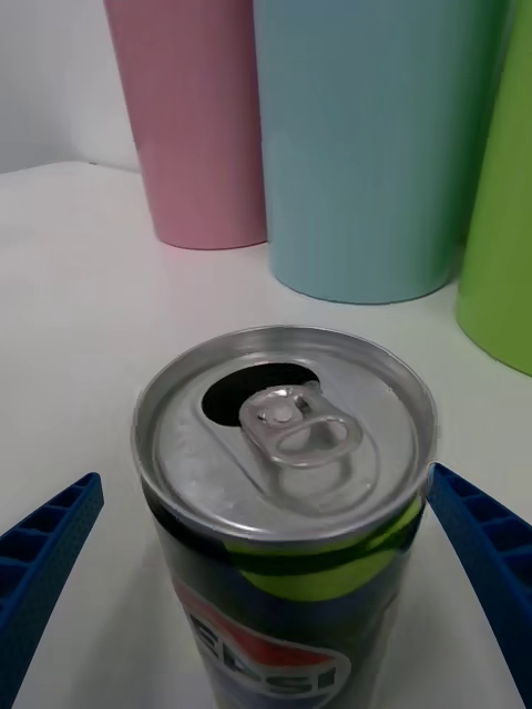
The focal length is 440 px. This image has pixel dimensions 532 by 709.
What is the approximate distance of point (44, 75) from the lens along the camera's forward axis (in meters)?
0.745

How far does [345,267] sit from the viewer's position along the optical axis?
298 millimetres

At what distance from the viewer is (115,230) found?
46.9 centimetres

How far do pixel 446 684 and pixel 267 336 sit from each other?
117mm

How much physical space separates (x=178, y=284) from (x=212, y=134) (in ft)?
0.400

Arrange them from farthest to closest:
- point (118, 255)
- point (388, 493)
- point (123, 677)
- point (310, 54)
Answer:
point (118, 255)
point (310, 54)
point (123, 677)
point (388, 493)

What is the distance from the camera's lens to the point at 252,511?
6.3 cm

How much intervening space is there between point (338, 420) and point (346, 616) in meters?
0.032

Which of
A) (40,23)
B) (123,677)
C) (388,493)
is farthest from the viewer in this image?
(40,23)

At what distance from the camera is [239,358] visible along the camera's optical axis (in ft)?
0.309

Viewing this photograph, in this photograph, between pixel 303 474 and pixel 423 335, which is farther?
pixel 423 335

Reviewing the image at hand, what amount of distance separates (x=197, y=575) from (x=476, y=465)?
16.0cm

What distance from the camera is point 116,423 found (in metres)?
0.224

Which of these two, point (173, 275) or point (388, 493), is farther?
point (173, 275)

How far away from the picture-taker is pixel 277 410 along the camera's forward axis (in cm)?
8.0

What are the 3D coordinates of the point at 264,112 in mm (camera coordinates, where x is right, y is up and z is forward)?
(2, 162, 285)

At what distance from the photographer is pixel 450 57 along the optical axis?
226mm

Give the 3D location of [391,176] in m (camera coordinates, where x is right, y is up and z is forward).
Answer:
(0.078, 0.109, 0.260)

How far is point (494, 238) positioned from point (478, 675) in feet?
0.657

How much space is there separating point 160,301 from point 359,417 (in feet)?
0.903

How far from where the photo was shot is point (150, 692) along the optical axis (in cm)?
12.8

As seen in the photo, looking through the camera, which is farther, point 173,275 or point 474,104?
point 173,275

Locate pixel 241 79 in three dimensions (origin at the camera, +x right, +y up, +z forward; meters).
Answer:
(-0.015, 0.210, 0.324)
